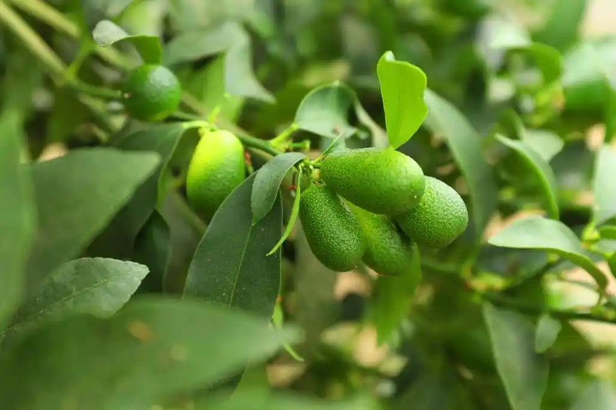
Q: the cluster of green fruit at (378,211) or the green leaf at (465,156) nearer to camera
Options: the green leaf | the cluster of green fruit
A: the cluster of green fruit
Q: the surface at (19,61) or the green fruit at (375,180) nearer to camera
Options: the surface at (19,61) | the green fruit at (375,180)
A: the green fruit at (375,180)
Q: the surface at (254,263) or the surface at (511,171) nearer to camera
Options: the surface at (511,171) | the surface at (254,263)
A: the surface at (254,263)
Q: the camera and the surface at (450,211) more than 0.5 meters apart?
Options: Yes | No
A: No
